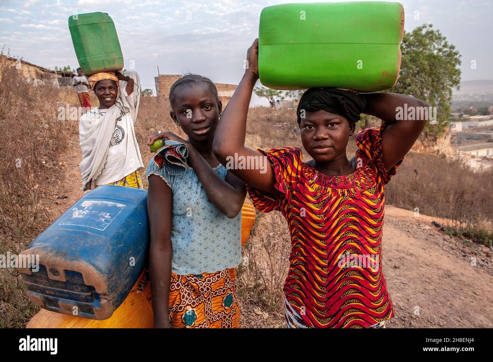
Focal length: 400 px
**check: width of the girl carrying jerrycan @ (328, 197) < 0.2 metres? True or false?**
False

**check: width of the girl in blue floral top @ (194, 218) < 0.14 metres? True or false?**
False

**check: width of the blue plastic jerrycan @ (90, 253) < 0.4 metres? True or false?**
True

**check: width of the green jerrycan on head @ (95, 42) < 0.4 metres? True or false?**
True

**Sanity check: how long is the blue plastic jerrycan @ (90, 253) really? (Unit: meters) Round it.**
About 0.4 metres

